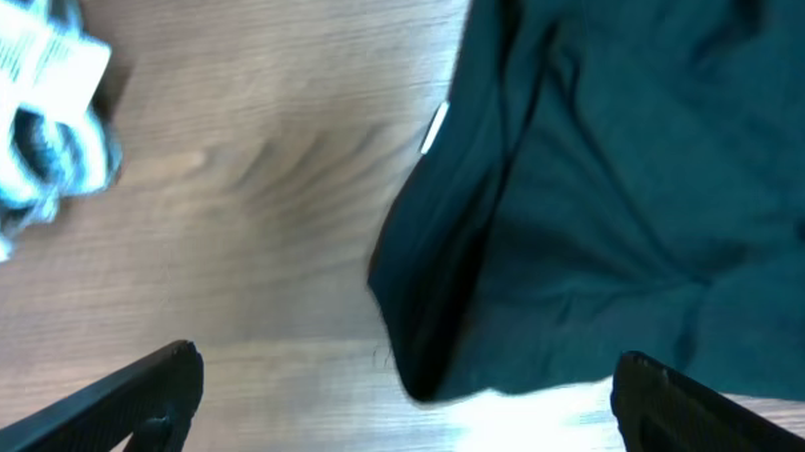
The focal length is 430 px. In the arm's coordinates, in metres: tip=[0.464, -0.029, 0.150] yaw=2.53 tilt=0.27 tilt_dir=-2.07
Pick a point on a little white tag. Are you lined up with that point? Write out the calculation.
Little white tag: pixel (43, 60)
Going straight down, the gripper lands at: (417, 224)
Error right in the image ≈ -0.164 m
Error up in the image ≈ 0.080 m
Image right, in the arm's axes = (cos(yaw), sin(yaw)) = (cos(2.53), sin(2.53)) = (-0.819, 0.574)
Image up, in the arm's axes = (-sin(yaw), cos(yaw)) = (-0.574, -0.819)
Move = error right × image right + error up × image up = -0.164 × (-0.819, 0.574) + 0.080 × (-0.574, -0.819) = (0.088, -0.160) m
Target = tip + move = (0.464, -0.029) + (0.088, -0.160) = (0.552, -0.189) m
Distance to move = √(0.088² + (-0.160)²) = 0.183 m
Lined up (within 0.02 m)? 0.183 ≥ 0.02, so no
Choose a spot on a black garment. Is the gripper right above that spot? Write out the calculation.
Black garment: pixel (609, 227)
Going straight down, the gripper lands at: (417, 224)
Error right in the image ≈ 0.103 m
Error up in the image ≈ 0.003 m
Image right, in the arm's axes = (cos(yaw), sin(yaw)) = (cos(2.53), sin(2.53)) = (-0.819, 0.574)
Image up, in the arm's axes = (-sin(yaw), cos(yaw)) = (-0.574, -0.819)
Move = error right × image right + error up × image up = 0.103 × (-0.819, 0.574) + 0.003 × (-0.574, -0.819) = (-0.086, 0.057) m
Target = tip + move = (0.464, -0.029) + (-0.086, 0.057) = (0.378, 0.028) m
Distance to move = √((-0.086)² + 0.057²) = 0.103 m
Lined up (within 0.02 m)? 0.103 ≥ 0.02, so no
